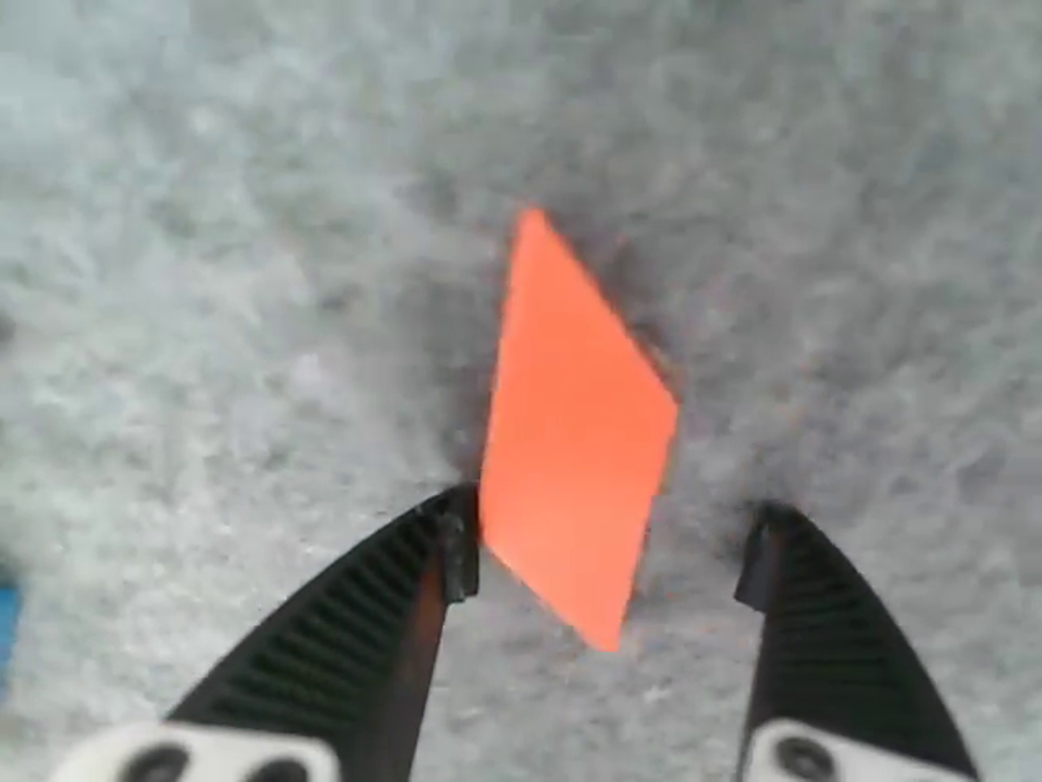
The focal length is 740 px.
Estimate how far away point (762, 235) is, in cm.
9.9
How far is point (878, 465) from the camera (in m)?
0.12
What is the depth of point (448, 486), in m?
0.12
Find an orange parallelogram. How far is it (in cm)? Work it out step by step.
Position in the image: (575, 426)
Endpoints: (489, 419), (672, 443)
Span in the image = sqrt((672 - 489)^2 + (443 - 419)^2) = 185 px
Actual span: about 2.7 cm
Depth = focal length * actual span / span in the image = 740 * 2.7 / 185 = 10.8 cm
